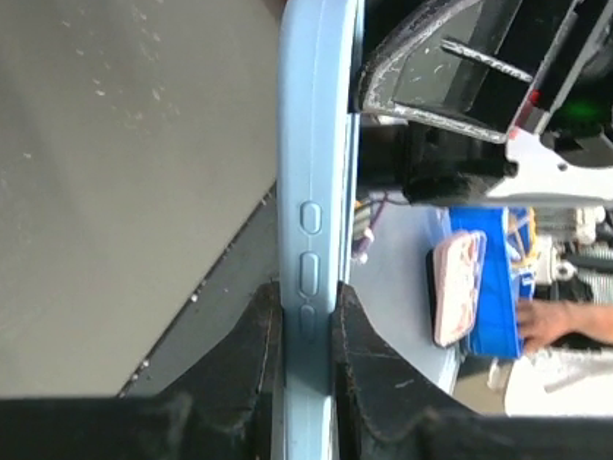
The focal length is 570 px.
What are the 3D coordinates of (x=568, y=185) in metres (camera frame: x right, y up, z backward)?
(0.206, 0.035, -0.447)

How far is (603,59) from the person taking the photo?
0.858 feet

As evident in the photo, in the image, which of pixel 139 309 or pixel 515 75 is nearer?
pixel 515 75

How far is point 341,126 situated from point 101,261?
0.766 ft

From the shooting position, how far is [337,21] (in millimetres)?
90

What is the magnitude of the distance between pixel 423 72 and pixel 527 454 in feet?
0.489

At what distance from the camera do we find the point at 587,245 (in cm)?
141.3

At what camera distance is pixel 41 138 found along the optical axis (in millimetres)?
261

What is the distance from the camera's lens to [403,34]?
15.4cm

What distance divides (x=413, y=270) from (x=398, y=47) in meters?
0.630

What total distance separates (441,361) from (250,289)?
55.8cm

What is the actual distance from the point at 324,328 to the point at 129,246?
0.222 metres

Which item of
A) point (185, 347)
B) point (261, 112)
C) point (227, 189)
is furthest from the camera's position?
point (261, 112)

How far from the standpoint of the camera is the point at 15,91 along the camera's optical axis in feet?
0.815

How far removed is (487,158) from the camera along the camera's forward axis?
1.456 ft

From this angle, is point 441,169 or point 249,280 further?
point 441,169

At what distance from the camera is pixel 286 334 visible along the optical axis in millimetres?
116

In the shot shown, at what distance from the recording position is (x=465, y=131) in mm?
190

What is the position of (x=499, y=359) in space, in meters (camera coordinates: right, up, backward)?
(0.351, -0.235, -1.039)

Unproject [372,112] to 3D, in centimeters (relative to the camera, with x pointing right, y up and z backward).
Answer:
(1.8, 3.2, -15.6)

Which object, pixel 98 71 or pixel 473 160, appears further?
pixel 473 160

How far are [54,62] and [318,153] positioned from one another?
22.0 cm

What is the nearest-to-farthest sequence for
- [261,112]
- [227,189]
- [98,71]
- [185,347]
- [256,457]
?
1. [256,457]
2. [98,71]
3. [185,347]
4. [227,189]
5. [261,112]
